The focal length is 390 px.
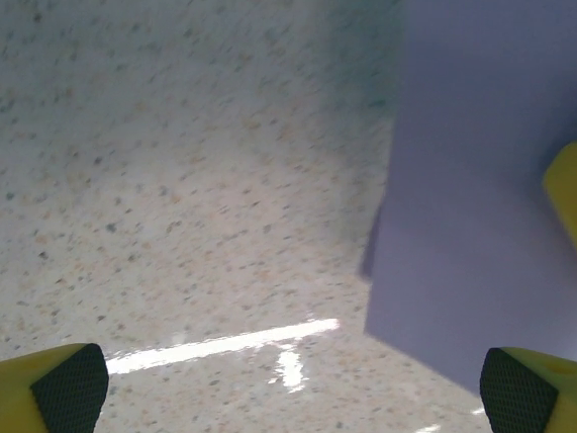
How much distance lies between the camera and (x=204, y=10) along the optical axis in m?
0.177

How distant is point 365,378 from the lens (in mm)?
242

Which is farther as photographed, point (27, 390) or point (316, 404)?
point (316, 404)

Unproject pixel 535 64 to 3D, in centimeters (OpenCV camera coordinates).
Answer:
(7.6, -4.7, 12.1)

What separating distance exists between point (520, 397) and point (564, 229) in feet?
0.236

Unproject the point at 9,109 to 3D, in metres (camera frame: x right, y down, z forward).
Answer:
(-0.107, -0.041, 0.149)

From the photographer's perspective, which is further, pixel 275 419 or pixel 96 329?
pixel 275 419

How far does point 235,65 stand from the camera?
18.6 cm

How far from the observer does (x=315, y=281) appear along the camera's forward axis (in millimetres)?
218

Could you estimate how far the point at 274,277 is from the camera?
0.207 m

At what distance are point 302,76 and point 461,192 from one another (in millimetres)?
103

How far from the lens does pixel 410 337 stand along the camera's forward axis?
17.7 cm

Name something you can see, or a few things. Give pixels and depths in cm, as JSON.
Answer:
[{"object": "sheet", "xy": [489, 180], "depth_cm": 13.5}]

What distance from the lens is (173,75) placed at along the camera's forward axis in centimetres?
17.4

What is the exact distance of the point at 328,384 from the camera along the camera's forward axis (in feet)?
0.756

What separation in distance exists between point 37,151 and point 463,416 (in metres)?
0.316

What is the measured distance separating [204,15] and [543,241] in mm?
165

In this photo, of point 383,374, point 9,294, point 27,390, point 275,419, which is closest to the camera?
point 27,390
